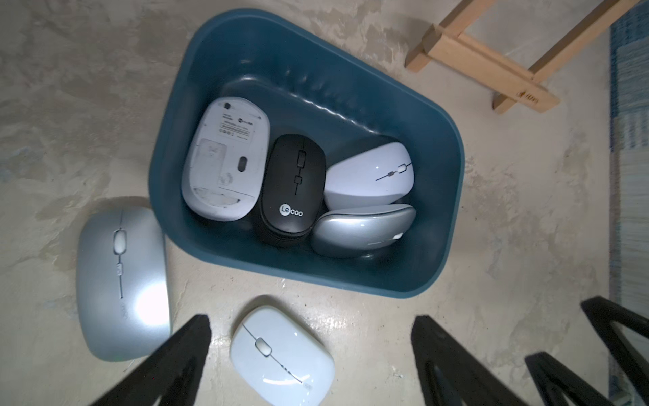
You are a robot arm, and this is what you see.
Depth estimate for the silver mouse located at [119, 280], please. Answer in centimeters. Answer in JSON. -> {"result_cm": 16.0}
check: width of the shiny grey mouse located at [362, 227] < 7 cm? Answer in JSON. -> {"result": true}
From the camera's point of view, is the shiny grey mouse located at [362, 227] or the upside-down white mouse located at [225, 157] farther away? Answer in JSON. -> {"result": "shiny grey mouse"}
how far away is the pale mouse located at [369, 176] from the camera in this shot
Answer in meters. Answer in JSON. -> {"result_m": 0.224}
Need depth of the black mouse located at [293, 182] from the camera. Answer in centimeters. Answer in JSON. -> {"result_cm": 19.7}
